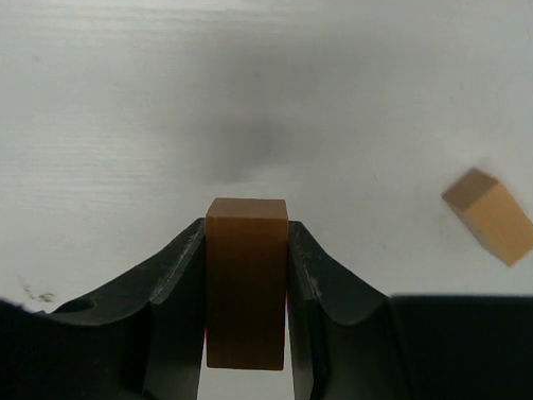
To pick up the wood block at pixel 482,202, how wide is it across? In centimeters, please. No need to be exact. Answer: 3 centimeters wide.
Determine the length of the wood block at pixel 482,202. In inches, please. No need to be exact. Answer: around 2 inches
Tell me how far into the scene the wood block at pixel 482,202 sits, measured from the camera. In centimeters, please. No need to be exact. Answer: It's 22 centimeters away.
